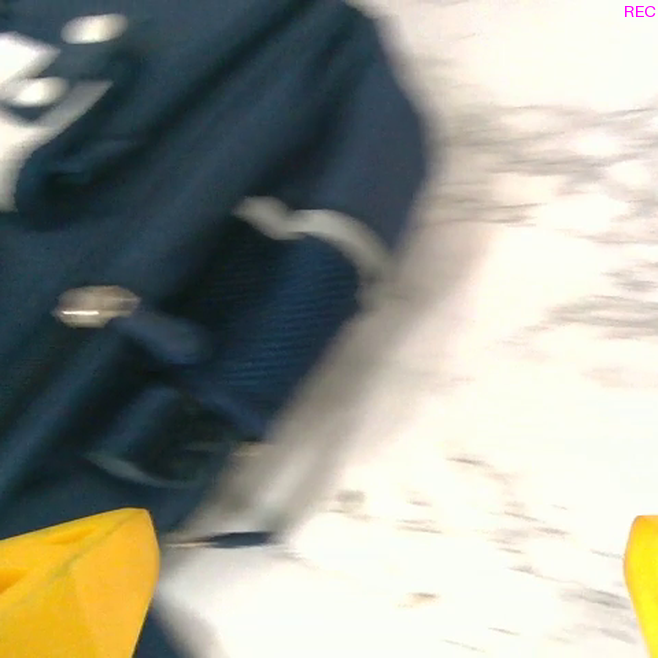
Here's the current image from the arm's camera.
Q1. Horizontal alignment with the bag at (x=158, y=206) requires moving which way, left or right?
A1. Left

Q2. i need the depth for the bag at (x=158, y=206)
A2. 18.8 centimeters

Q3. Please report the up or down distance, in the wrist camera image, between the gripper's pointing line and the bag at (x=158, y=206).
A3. Up: 3.4 centimeters

